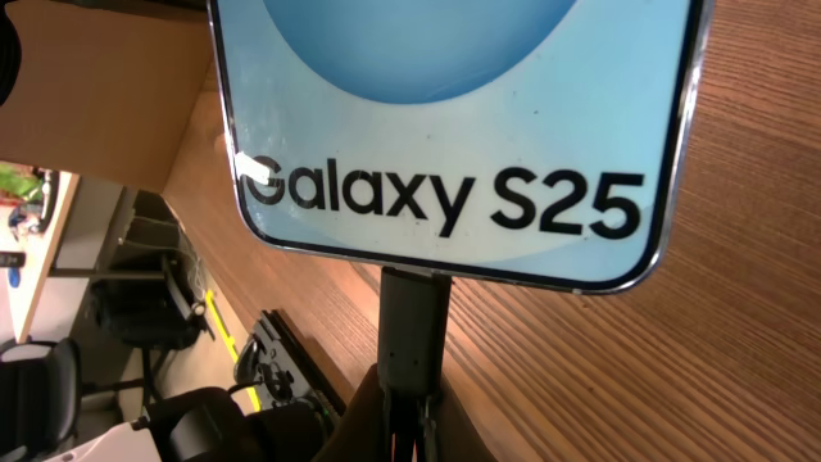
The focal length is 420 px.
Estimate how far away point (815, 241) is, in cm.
21.2
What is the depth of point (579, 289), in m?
0.059
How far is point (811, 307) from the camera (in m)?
0.209
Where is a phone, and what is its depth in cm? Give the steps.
Pixel: (457, 128)
Edges: (228, 146), (684, 146)
Apparent span = 684 − 228 = 456 px
Actual span ≈ 6.9 cm
Depth = focal length × actual span / apparent span = 420 × 6.9 / 456 = 6.4 cm
